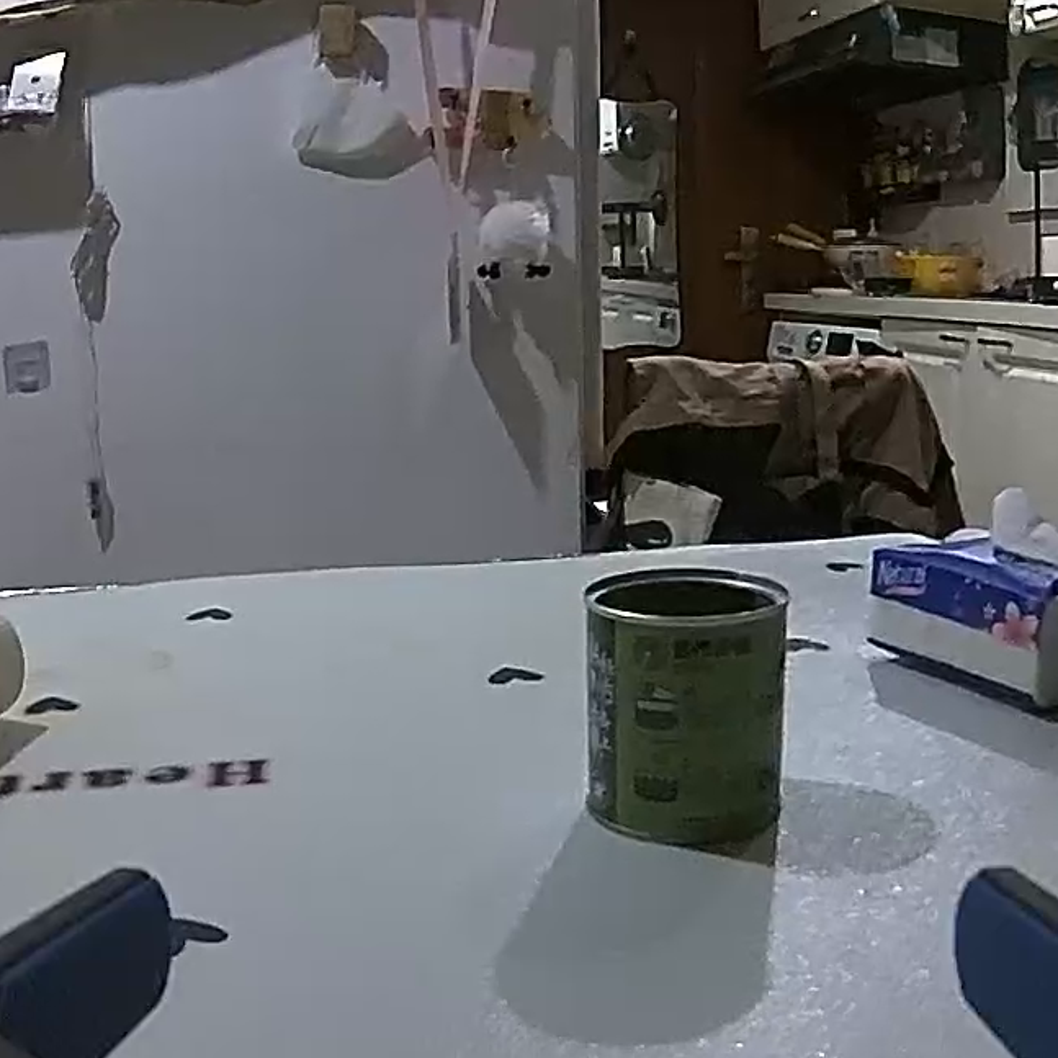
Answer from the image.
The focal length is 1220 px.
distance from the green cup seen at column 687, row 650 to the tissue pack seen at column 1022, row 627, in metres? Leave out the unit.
0.208
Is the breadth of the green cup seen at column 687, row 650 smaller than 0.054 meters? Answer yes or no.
No.
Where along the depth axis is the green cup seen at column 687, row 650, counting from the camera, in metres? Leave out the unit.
0.415
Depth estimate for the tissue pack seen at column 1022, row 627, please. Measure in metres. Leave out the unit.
0.537
